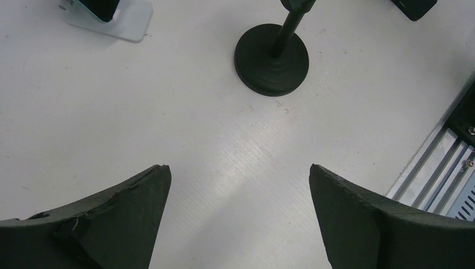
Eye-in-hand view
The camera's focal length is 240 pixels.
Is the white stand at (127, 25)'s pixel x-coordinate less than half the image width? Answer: Yes
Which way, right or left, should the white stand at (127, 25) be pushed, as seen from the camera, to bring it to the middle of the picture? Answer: Right
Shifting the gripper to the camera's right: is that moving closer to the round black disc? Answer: Yes
